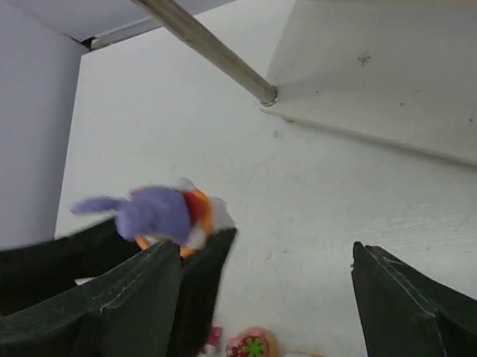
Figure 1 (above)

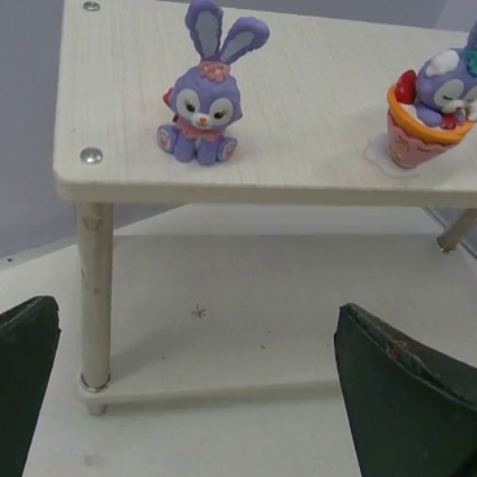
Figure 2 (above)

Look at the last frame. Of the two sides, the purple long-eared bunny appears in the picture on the right.
